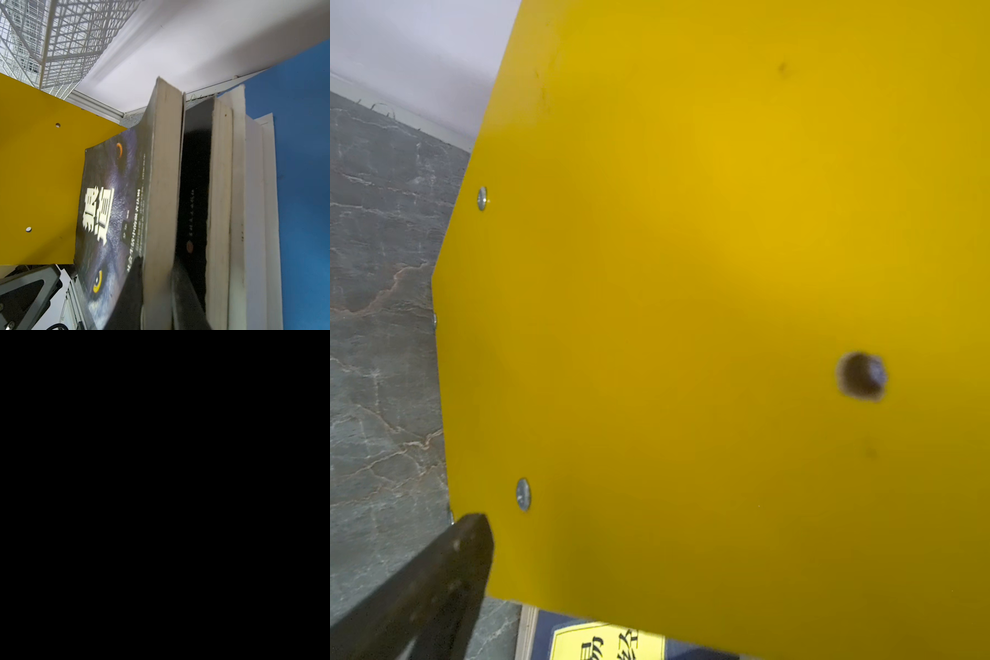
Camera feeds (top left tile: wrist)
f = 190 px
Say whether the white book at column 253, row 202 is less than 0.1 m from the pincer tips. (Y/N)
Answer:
Y
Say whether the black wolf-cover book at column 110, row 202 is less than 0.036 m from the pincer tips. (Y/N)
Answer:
N
